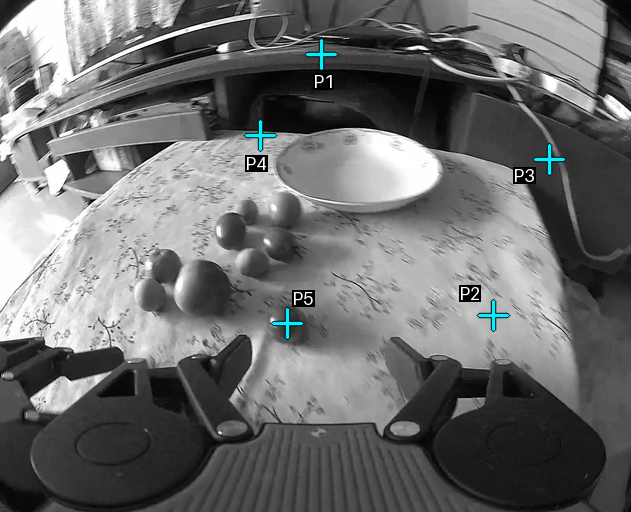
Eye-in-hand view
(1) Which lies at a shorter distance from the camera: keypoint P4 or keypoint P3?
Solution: Keypoint P3.
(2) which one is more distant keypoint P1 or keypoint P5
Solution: Keypoint P1.
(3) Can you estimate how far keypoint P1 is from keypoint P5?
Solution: 37.4 cm.
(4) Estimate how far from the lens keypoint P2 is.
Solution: 19.5 cm.
